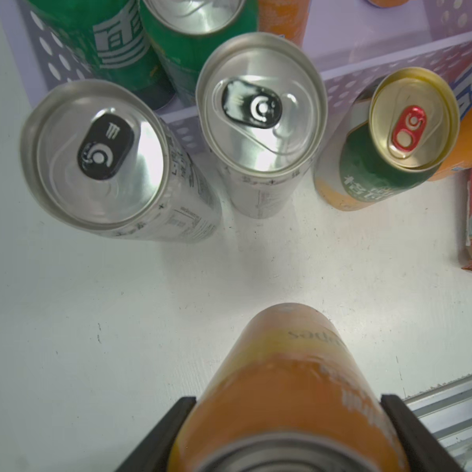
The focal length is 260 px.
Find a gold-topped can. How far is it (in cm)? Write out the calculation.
Location: (401, 126)
Opposite edges: (347, 114), (433, 174)
Apparent size = √((433 − 347)² + (174 − 114)²) = 105 px
Actual size ≈ 6.1 cm
Depth = focal length × actual size ÷ apparent size = 260 × 6.1 ÷ 105 = 15.1 cm
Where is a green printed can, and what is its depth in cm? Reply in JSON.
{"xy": [100, 28], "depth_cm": 14.4}
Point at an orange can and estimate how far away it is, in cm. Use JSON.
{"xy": [275, 428], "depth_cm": 5.6}
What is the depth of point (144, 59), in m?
0.176
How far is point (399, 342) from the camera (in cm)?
27.6
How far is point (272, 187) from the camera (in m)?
0.128
